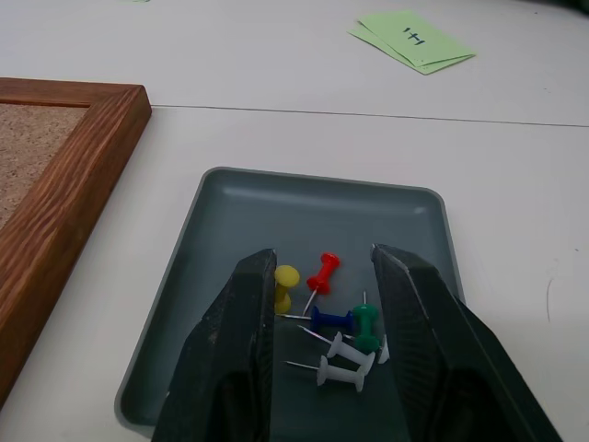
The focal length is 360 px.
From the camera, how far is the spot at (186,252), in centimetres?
12.8 cm
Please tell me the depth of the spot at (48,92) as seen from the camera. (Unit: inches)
6.5 in
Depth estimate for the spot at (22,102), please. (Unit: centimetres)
16.0 cm
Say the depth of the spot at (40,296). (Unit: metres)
0.107 m
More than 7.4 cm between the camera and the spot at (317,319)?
Yes
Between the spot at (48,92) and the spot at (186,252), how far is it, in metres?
0.110 m
